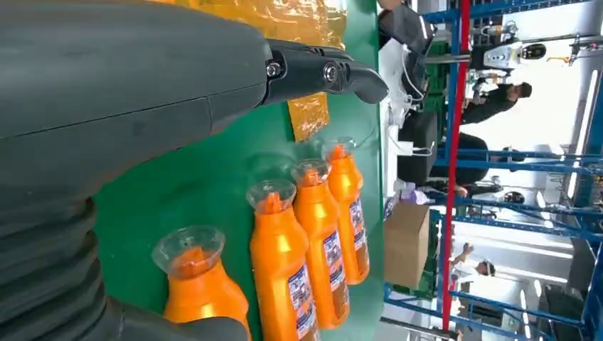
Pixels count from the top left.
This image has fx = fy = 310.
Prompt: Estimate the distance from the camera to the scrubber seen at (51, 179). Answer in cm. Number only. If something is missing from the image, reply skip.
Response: skip

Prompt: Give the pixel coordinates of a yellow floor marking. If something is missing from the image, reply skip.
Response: skip

